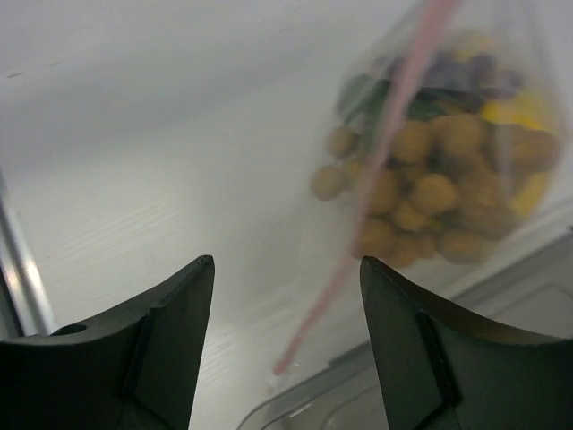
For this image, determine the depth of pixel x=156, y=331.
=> About 8.0 centimetres.
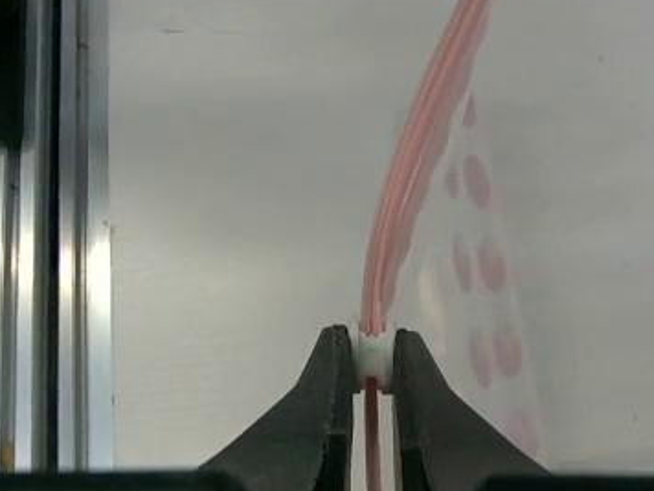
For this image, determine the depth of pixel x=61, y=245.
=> About 45.3 centimetres.
